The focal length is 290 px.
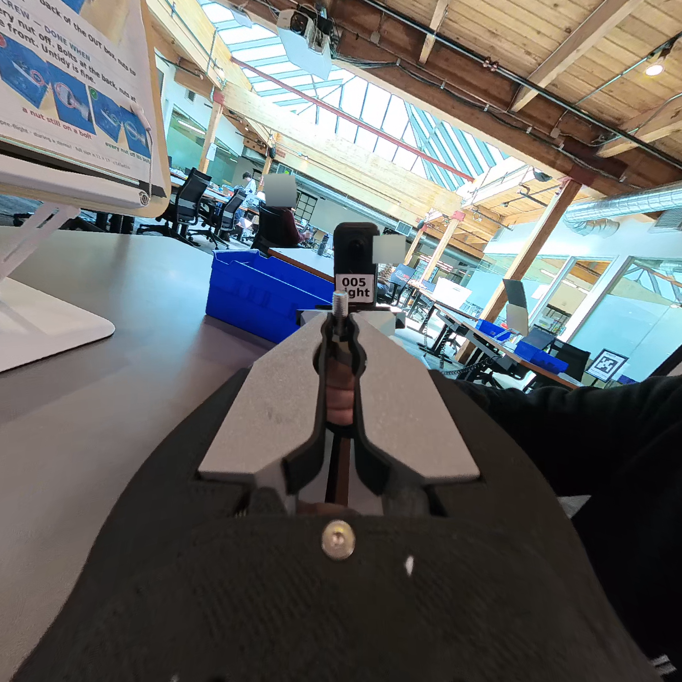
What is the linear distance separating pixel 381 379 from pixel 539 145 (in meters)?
4.947

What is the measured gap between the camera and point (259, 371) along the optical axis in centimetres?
9.4

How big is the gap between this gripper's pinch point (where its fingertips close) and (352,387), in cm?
10.8

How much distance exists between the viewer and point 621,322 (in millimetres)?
3793

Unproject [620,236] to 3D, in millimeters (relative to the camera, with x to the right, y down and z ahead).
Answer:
(3831, -1441, 3929)

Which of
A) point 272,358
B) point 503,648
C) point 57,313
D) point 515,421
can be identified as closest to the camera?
point 503,648

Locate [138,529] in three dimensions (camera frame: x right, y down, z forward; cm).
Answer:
(-3.9, 3.6, 5.5)

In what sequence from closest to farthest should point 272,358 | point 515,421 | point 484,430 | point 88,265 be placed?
1. point 484,430
2. point 272,358
3. point 515,421
4. point 88,265

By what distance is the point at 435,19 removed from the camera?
280.7 cm

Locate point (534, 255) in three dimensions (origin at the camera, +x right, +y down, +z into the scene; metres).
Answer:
(2.721, -1.199, 4.033)

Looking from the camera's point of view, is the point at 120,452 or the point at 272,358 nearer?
the point at 272,358

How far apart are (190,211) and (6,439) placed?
162.51 inches

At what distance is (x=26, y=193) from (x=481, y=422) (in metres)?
0.303

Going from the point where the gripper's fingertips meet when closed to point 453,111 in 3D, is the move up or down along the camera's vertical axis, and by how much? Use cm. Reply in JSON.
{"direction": "up", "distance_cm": 284.1}

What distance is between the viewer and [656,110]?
2835mm

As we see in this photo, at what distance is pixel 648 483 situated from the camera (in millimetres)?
284

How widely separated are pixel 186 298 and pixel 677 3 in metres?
3.979

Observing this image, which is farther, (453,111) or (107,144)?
(453,111)

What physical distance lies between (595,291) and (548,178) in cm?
173.2

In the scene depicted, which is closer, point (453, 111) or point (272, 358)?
point (272, 358)

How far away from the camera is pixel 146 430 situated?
22.6 cm

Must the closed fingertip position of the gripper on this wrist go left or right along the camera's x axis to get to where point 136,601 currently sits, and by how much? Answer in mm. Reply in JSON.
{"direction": "left", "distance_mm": 30}

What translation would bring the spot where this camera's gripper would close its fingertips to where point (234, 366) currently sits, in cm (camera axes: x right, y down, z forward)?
(-13.3, 4.7, 20.8)

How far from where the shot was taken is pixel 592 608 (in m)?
0.046

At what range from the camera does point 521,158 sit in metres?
3.734

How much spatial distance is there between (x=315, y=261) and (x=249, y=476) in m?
2.280

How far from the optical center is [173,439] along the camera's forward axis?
72 millimetres
